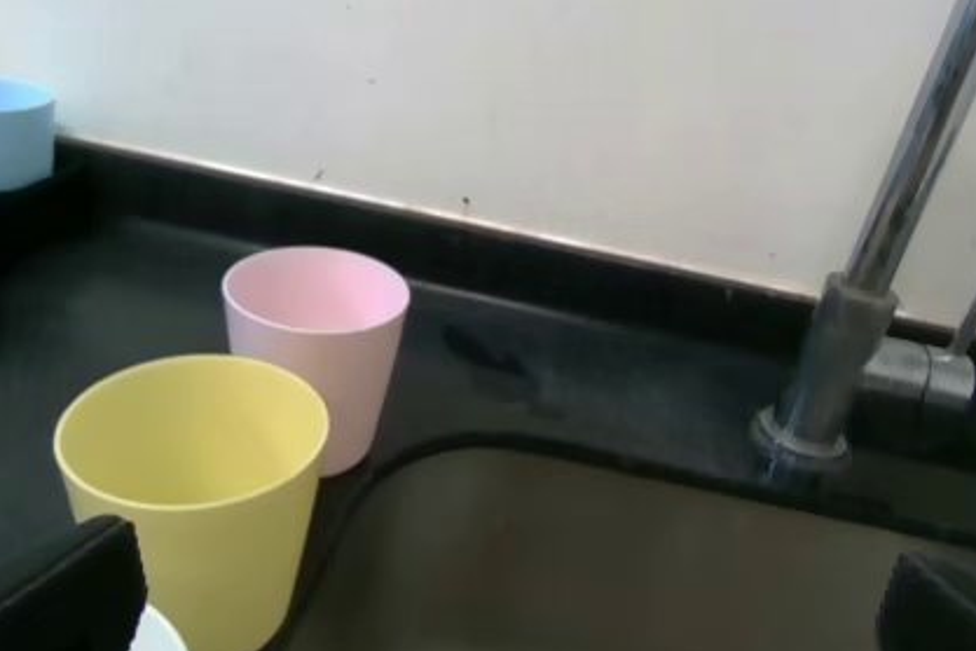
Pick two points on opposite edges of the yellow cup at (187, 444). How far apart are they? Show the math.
True size ~ 8.8 cm
Edges: (129, 369), (293, 579)
Apparent size = sqrt((293 - 129)**2 + (579 - 369)**2) = 266 px
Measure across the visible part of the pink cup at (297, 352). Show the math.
True size ~ 6.6 cm
Edges: (231, 336), (390, 376)
Apparent size = sqrt((390 - 231)**2 + (376 - 336)**2) = 164 px
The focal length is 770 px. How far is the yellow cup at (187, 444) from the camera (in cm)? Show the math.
Depth = focal length * true size / apparent size = 770 * 8.8 / 266 = 25.5 cm
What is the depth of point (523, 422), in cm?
39.3
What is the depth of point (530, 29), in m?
0.468
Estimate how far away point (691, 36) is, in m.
0.459
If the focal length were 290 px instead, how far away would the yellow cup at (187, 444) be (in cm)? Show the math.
Depth = focal length * true size / apparent size = 290 * 8.8 / 266 = 9.6 cm
